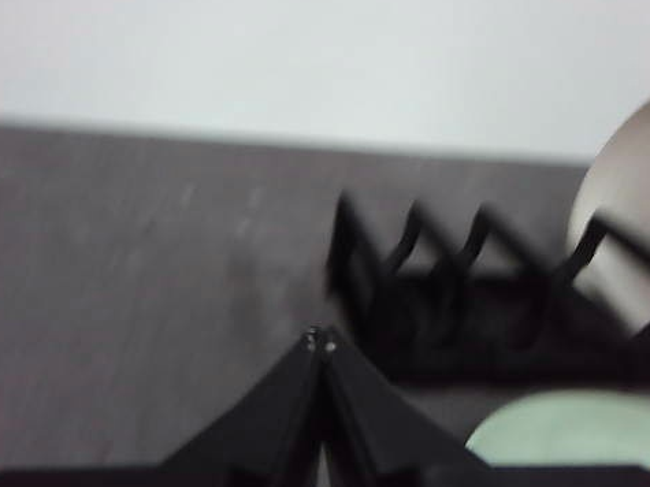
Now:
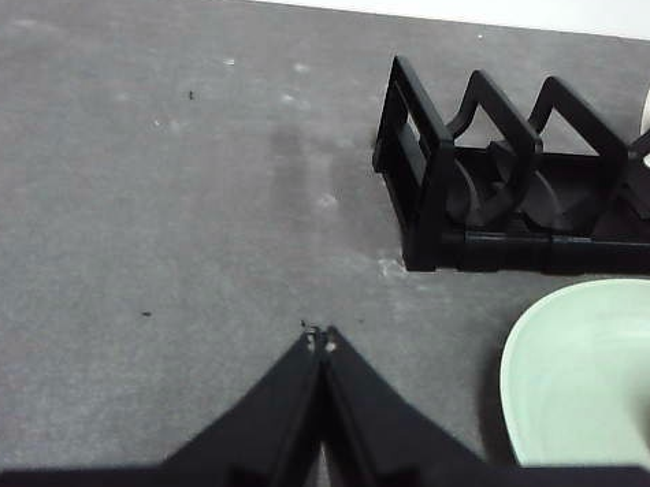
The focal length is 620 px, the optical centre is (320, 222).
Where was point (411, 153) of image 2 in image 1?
[359, 280]
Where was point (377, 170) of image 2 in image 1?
[329, 294]
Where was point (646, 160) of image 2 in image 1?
[574, 282]
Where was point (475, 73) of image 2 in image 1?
[415, 202]
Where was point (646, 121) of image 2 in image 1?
[571, 242]
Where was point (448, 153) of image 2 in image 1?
[393, 278]
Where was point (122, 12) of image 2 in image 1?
[82, 151]
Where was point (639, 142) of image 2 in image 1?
[566, 264]
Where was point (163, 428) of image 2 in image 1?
out of view
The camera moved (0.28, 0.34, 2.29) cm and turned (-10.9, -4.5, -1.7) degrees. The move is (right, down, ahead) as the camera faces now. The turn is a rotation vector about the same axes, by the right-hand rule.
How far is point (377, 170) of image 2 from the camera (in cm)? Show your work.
In image 1: (329, 294)
Lens distortion: small
Corrected for the turn = (329, 294) rotated by (10.9, 4.5, 1.7) degrees = (377, 177)
Parallax in y = 177 - 170 = 7 px, too small to triangulate
Depth ≈ 42.3 cm
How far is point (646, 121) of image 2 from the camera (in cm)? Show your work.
In image 1: (571, 242)
Lens distortion: small
Corrected for the turn = (571, 242) rotated by (10.9, 4.5, 1.7) degrees = (634, 130)
Parallax in x = 634 - 646 = -12 px
Pixels from centre = 634 - 320 = 314 px
Depth = (focal length * move right - pixels from centre * move ahead) / parallax = (620 * 0.28 - 314 * 2.29) / (-12) = (173.6 - 719.06) / (-12) = -545.46 / (-12) = 45.5 cm
